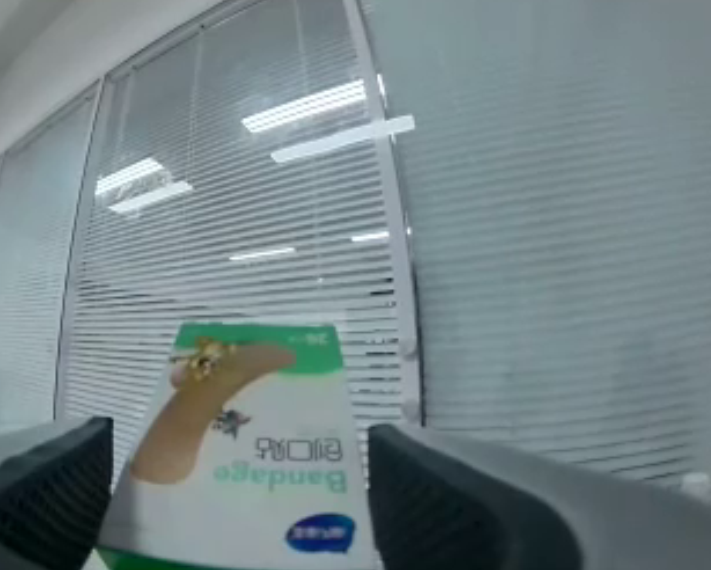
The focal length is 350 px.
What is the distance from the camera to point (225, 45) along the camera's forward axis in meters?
0.999

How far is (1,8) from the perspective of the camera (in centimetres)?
113.5

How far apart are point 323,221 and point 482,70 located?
0.503 m

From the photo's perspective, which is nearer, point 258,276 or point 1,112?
point 258,276

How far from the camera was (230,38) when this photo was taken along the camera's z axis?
0.999 meters

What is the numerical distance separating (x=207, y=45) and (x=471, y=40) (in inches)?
35.24

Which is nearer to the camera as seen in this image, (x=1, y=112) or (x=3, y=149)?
(x=3, y=149)

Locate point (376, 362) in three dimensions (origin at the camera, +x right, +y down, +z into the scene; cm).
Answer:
(4.2, 14.7, 69.0)

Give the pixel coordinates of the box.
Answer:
(248,483)

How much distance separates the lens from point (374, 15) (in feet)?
2.777

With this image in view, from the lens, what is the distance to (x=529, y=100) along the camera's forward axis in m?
0.706

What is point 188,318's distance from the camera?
817 mm

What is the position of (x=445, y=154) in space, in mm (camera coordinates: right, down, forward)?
(197, -264, 732)

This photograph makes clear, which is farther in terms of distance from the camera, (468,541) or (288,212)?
(288,212)

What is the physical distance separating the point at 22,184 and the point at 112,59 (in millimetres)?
860

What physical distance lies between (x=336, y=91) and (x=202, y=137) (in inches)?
16.90

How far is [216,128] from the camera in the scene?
3.020 ft

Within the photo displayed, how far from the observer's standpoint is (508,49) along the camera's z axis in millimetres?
735
